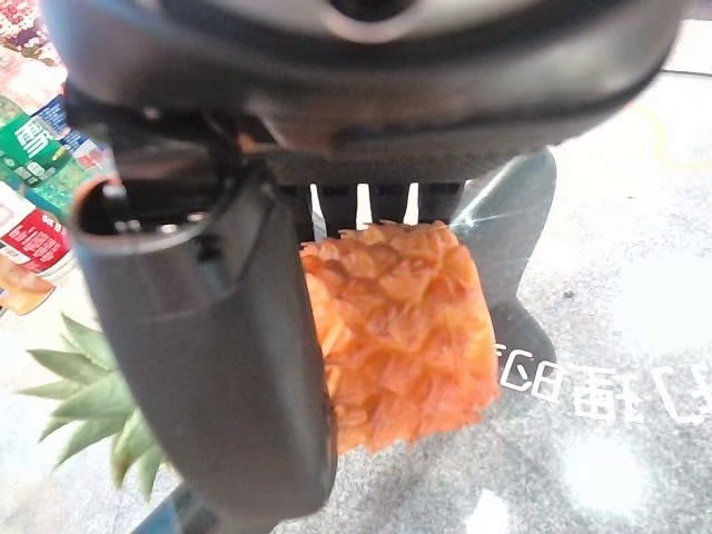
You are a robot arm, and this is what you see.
For pixel (36, 306) and pixel (501, 38), whose distance to the camera is larger?
pixel (36, 306)

which of pixel (338, 355) and pixel (543, 415) does the camera see from farther away
pixel (543, 415)

Do you think pixel (339, 513) or pixel (322, 181) is closer to the camera?
pixel (322, 181)

In this picture, how far from the camera is pixel (615, 286)?
17.6 cm

distance pixel (322, 181) and pixel (501, 38)
4.8 cm

